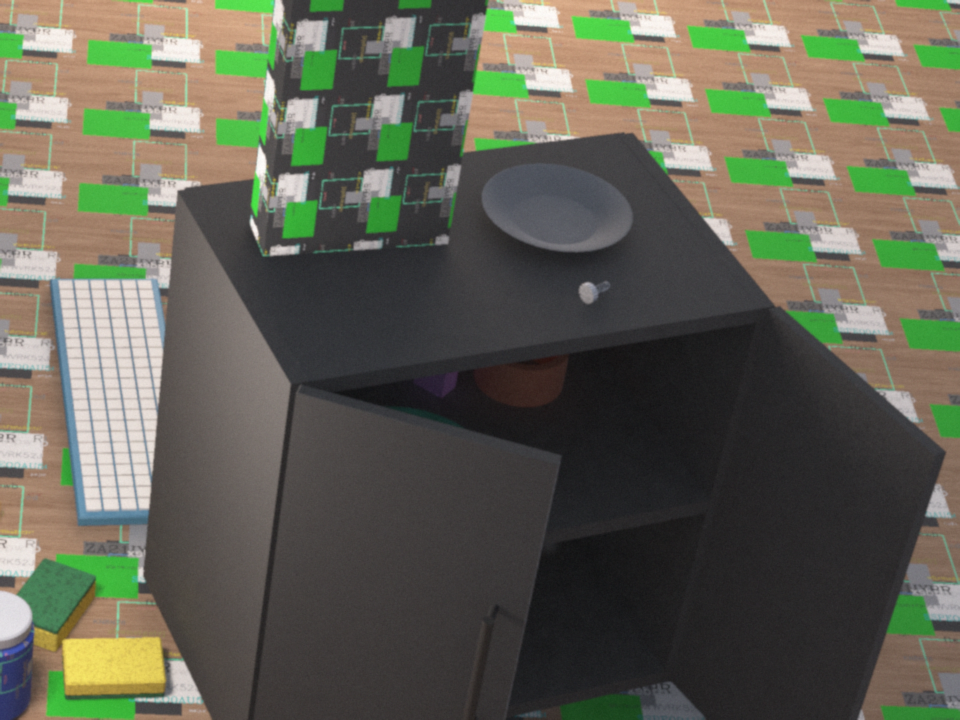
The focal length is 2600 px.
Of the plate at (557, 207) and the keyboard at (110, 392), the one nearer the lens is the plate.
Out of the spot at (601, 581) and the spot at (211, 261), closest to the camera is the spot at (211, 261).
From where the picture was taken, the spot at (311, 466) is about 230 cm away.
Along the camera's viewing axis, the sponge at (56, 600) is 268 cm out.
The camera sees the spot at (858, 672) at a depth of 249 cm.
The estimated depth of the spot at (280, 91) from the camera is 231 cm.
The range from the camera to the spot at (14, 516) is 282 cm.
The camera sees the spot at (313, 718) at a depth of 248 cm.
